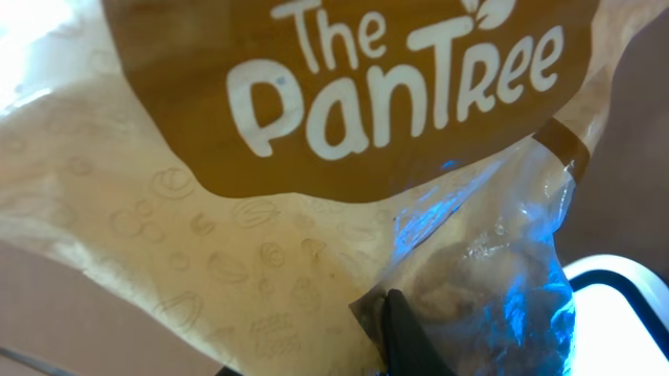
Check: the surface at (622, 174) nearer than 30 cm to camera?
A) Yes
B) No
A)
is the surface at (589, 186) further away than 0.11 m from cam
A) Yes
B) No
A)
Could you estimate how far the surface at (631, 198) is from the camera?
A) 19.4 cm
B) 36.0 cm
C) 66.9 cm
A)
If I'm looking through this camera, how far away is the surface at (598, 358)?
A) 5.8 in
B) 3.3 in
A)
